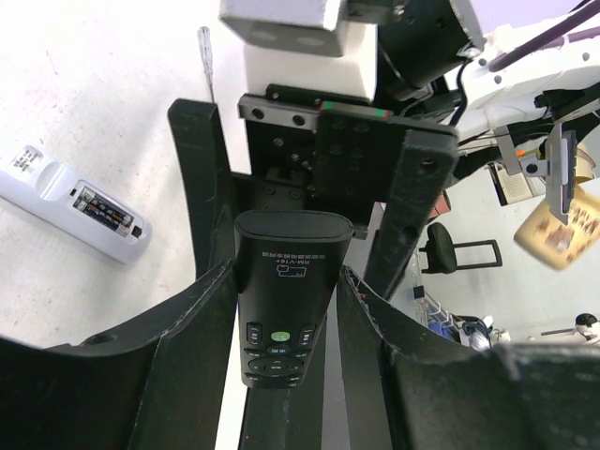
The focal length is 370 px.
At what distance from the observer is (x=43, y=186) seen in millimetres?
256

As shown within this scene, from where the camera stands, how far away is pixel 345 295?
115mm

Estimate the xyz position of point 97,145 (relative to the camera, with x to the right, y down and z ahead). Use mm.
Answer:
(-177, -74, 323)

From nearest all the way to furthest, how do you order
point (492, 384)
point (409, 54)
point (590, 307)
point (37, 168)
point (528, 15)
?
point (492, 384) < point (409, 54) < point (37, 168) < point (528, 15) < point (590, 307)

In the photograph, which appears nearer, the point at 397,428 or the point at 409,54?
the point at 397,428

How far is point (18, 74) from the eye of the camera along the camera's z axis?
28.6 cm

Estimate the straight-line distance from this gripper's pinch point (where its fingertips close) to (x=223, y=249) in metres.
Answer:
0.06

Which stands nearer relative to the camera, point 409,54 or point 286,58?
point 286,58

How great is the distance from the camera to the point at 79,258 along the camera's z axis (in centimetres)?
28.1

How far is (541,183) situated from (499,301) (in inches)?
34.60

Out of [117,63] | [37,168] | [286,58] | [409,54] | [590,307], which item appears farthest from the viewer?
[590,307]

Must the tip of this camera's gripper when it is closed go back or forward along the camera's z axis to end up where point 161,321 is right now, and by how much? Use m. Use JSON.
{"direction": "back", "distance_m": 0.063}

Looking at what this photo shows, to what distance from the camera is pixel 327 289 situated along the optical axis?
0.446ft

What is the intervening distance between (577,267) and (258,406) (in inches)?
92.19

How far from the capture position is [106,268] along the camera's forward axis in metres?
0.30

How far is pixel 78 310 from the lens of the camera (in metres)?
0.27

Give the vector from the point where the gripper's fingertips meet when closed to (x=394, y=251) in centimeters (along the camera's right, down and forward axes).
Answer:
(5.0, -0.7, 2.2)

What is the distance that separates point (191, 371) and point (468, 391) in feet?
0.22

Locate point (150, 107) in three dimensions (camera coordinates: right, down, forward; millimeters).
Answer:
(-156, -129, 387)

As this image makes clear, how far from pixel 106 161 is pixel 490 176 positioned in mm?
2792

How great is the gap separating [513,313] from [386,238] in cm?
237.1

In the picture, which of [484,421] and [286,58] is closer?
[484,421]

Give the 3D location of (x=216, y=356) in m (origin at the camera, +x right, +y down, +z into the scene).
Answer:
(-0.025, 0.039, 0.112)

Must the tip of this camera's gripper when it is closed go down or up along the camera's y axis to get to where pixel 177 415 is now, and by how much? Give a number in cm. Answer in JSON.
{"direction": "down", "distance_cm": 2.3}

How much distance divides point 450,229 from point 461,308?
0.57 metres

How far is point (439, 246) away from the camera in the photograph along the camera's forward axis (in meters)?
2.11

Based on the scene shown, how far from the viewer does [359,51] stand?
14.4cm
